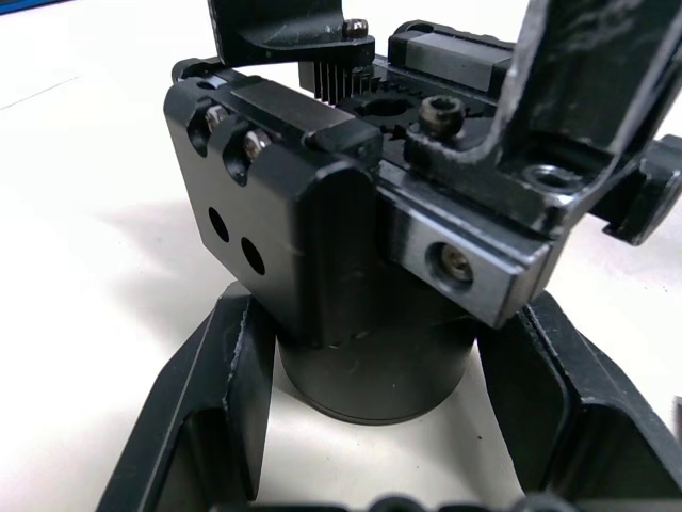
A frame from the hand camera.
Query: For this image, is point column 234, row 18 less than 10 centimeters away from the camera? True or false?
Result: true
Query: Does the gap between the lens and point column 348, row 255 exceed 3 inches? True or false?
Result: false
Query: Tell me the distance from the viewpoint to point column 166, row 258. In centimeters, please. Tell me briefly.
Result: From where the picture was taken, point column 166, row 258 is about 12 centimeters away.
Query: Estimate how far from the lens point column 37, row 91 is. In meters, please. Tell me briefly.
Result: From the viewpoint of this photo, point column 37, row 91 is 0.21 meters away.
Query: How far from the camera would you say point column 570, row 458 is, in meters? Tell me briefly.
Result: Measured from the camera, point column 570, row 458 is 0.06 meters away.
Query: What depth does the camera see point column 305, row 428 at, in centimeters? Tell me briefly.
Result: The camera is separated from point column 305, row 428 by 9 centimeters.
